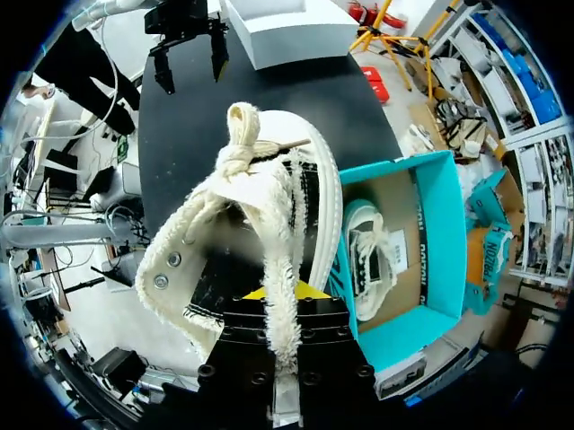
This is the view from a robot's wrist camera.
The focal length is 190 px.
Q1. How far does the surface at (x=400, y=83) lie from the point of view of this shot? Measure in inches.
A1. approx. 46.5 inches

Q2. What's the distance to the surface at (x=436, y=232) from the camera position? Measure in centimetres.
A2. approx. 34.5 centimetres

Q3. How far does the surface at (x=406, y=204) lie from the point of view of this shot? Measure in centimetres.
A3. approx. 40.5 centimetres

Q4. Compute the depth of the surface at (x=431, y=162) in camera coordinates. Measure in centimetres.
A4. approx. 31.7 centimetres

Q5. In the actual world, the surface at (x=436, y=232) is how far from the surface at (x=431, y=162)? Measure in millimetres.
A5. approx. 161 millimetres

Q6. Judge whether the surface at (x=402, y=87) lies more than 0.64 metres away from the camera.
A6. yep

